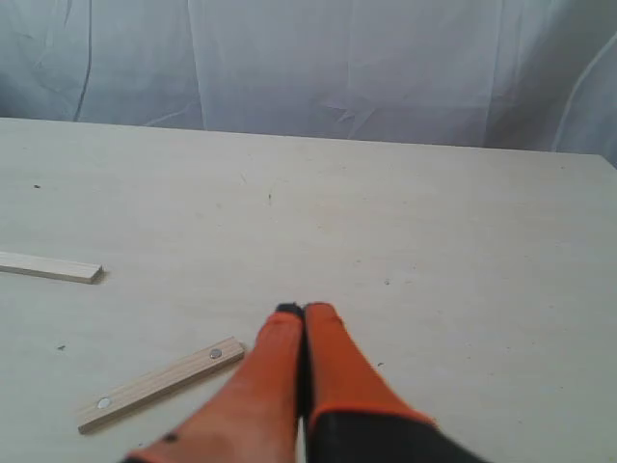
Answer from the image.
Input: For this image, determine the depth of the plain stick at [51, 267]. Give it in millimetres.
Output: 407 mm
Input: How far does the camera sit from the holed stick at [161, 383] in millimetres?
Output: 320 mm
Input: Looking at this photo, what's the depth of the spot at pixel [444, 380] in millimetres?
Output: 330 mm
Input: Not the pixel distance, the real one: how far is the plain stick at [51, 267] from the holed stick at [161, 383] in millimetres?
Output: 163 mm
